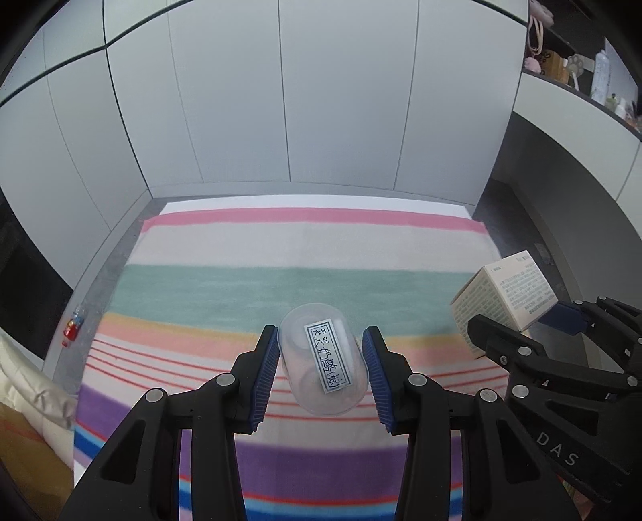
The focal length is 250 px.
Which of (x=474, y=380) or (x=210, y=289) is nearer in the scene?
(x=474, y=380)

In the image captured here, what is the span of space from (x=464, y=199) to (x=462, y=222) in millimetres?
849

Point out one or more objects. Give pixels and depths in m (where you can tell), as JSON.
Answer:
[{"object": "box", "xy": [507, 290], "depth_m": 0.106}, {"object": "striped cloth", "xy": [304, 249], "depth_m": 0.310}, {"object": "clear plastic capsule-shaped container", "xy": [321, 362]}, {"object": "cream cushion", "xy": [24, 384]}]

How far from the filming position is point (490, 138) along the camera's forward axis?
28.50 inches

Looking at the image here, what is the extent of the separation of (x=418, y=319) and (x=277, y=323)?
0.15 meters

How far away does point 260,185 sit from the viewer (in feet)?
3.67

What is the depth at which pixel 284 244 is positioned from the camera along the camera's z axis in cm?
31.6

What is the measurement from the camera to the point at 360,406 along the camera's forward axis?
19.4cm

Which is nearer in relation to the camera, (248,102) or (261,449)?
(261,449)

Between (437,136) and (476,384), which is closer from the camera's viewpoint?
(476,384)

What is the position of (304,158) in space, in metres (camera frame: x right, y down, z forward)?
(-0.063, -0.485, 0.982)

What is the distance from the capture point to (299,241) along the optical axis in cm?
31.8

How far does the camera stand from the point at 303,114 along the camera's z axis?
82.2 cm

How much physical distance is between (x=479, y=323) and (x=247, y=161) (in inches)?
44.35

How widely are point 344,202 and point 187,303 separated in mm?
266

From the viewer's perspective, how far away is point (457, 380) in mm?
201

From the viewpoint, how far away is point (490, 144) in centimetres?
74.6

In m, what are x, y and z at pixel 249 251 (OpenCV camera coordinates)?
(-0.090, -0.025, 0.309)
